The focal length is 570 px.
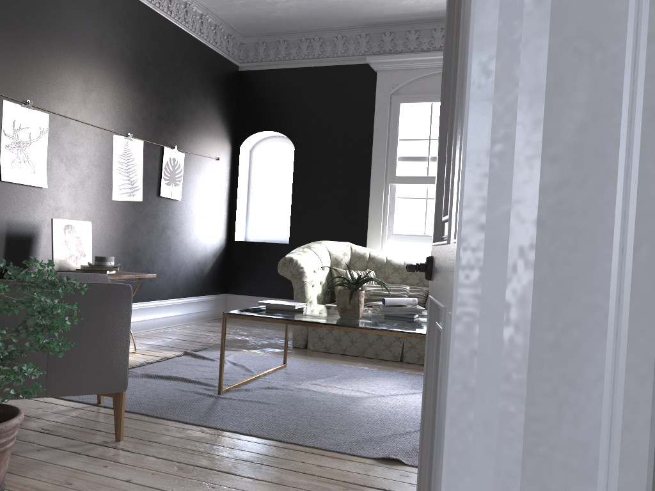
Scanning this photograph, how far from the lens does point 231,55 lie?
25.2 ft

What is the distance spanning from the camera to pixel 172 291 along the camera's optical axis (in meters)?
6.80

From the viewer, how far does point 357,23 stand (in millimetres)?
7178

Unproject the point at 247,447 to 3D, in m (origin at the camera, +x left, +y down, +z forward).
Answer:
(0.41, 0.97, 2.88)

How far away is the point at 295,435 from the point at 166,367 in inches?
73.1

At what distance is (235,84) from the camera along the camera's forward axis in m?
7.90

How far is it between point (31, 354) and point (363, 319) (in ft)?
6.75

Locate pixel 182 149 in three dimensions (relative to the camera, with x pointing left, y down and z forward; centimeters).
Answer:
(174, -129, 682)

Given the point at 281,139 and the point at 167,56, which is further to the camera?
the point at 281,139

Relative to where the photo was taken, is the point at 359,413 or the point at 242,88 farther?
the point at 242,88

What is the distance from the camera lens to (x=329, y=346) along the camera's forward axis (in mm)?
5663

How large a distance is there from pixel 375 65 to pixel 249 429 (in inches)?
207

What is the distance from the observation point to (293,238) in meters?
7.65

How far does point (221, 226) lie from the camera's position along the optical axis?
7.78 metres

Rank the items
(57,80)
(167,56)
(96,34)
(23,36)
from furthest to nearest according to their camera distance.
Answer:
(167,56), (96,34), (57,80), (23,36)

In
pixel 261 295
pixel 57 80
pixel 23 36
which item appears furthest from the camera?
pixel 261 295

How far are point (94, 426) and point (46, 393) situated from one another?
1.56ft

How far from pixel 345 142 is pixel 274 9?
1.82m

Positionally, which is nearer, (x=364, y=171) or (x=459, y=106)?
(x=459, y=106)

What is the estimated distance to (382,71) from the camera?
7107 mm

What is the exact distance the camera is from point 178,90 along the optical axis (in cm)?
666

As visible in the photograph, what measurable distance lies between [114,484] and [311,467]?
0.87m

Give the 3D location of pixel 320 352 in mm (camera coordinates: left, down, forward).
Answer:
(67, 957, 5665)
